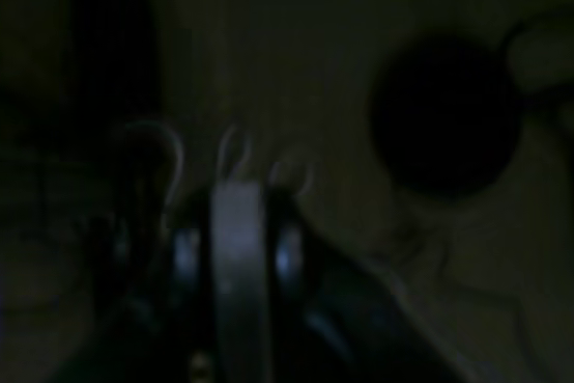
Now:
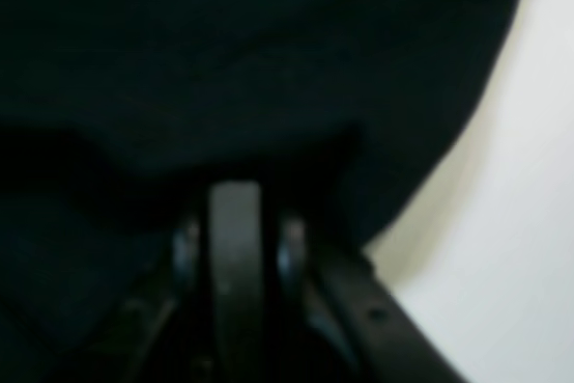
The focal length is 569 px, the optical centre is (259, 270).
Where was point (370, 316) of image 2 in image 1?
on the gripper
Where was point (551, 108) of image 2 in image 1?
out of view
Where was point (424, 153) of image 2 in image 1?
out of view
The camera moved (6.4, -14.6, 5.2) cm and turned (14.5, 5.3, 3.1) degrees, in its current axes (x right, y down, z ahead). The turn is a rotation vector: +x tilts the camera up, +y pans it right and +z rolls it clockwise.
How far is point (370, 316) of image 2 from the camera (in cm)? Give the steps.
In image 1: it moves with the camera, so can't triangulate
Depth ≈ 8.3 cm
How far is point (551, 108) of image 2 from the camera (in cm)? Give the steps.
In image 1: out of view, so can't triangulate
Depth ≈ 12.7 cm
